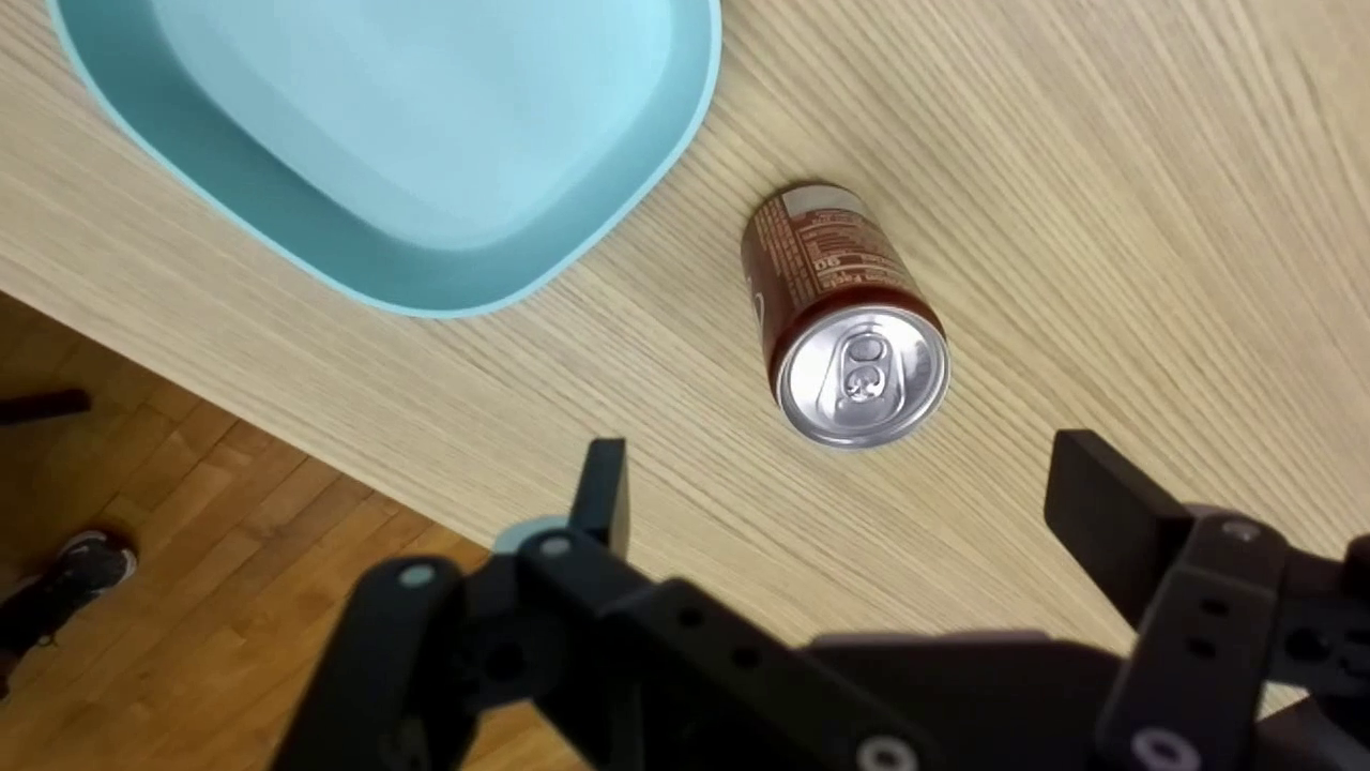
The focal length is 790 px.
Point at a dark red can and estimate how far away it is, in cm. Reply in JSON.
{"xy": [839, 311], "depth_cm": 22.4}
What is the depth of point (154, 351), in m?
0.337
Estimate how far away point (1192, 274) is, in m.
0.335
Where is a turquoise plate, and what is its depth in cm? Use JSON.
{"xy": [419, 106], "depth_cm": 28.3}
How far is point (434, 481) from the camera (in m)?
0.380
